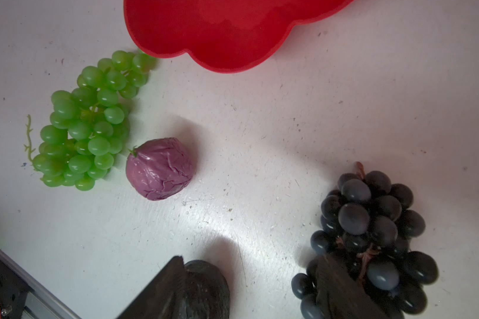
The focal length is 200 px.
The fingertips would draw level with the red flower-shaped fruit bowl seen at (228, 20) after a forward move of 18.1 centimetres.
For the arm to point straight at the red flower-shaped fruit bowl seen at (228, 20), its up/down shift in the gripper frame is 11.1 centimetres up.
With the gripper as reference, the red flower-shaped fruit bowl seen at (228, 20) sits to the left.
